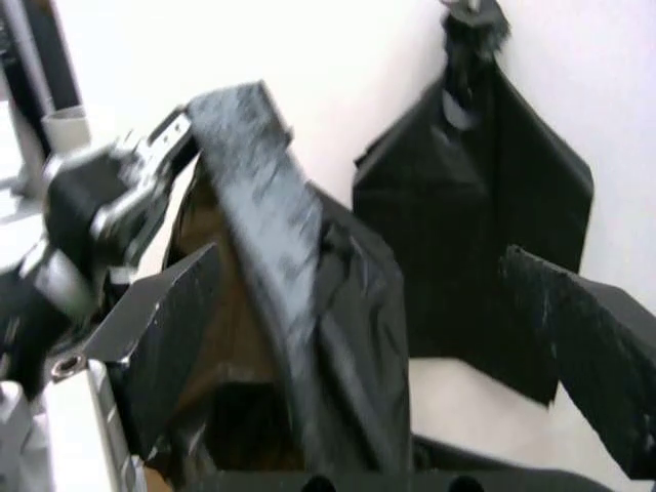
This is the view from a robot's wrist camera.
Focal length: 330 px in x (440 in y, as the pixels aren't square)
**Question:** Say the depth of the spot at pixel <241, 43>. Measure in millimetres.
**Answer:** 545

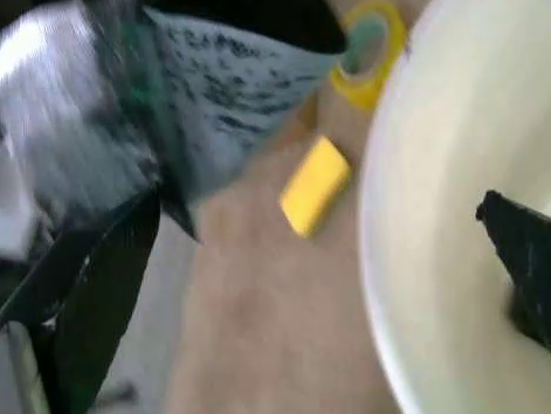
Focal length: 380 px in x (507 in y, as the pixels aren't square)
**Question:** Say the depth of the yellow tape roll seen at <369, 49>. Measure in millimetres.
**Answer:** 571

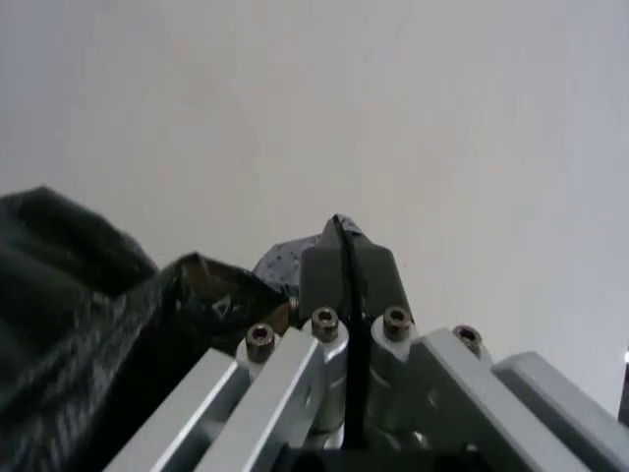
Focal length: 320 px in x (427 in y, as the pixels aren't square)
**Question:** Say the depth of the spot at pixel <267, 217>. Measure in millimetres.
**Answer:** 419

